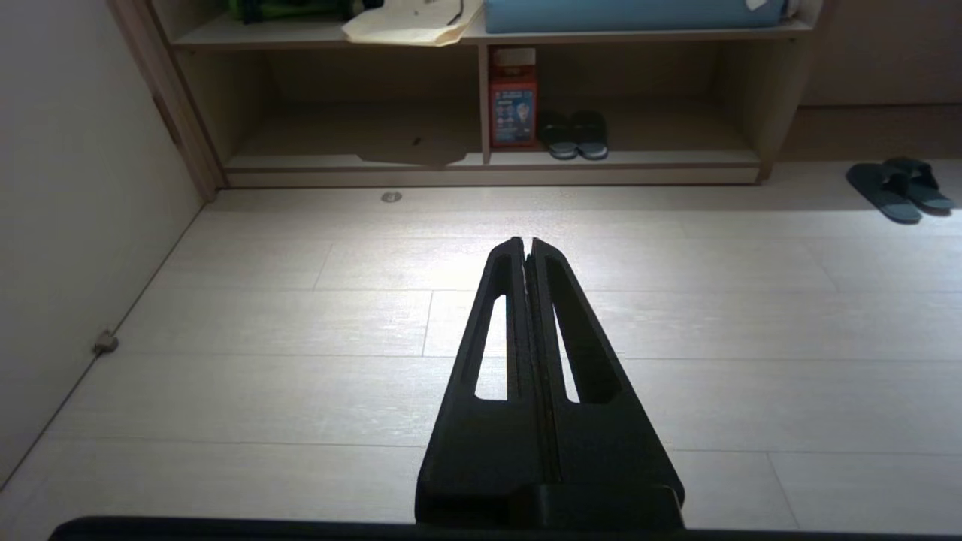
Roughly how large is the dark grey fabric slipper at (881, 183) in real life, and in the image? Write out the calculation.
Physical size ~ 23.5 cm
Opposite edges: (860, 164), (921, 217)
Size in the image = sqrt((921 - 860)**2 + (217 - 164)**2) = 81 px
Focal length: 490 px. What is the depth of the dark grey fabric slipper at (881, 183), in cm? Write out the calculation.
Depth = focal length * physical size / size in the image = 490 * 23.5 / 81 = 142.2 cm
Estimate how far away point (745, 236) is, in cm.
125.1
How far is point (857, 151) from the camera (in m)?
1.55
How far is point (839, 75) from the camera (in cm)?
171.0
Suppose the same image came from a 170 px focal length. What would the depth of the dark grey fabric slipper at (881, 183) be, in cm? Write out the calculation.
Depth = focal length * physical size / size in the image = 170 * 23.5 / 81 = 49.3 cm
